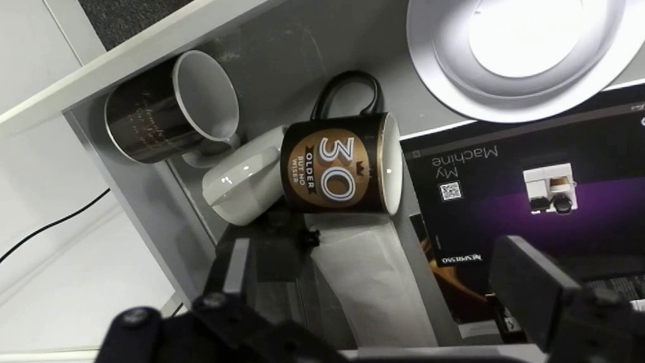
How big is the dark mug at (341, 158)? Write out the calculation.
Real size ≈ 13.0 cm
Edges: (340, 212), (343, 73)
Size in the image = √((343 − 340)² + (212 − 73)²) = 139 px
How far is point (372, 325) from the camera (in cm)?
51.7
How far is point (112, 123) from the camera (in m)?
0.419
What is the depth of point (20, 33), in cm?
109.0
